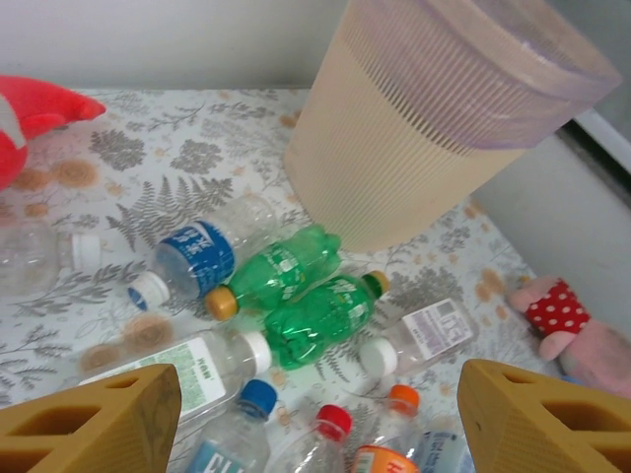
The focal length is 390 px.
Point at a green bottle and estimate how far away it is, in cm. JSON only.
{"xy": [292, 263], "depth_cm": 38.4}
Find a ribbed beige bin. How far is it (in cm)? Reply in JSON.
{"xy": [408, 125], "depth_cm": 35.9}
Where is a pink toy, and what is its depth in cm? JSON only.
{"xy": [593, 352], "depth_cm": 52.3}
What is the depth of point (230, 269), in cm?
36.9
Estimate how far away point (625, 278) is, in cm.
69.3
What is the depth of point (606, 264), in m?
0.71
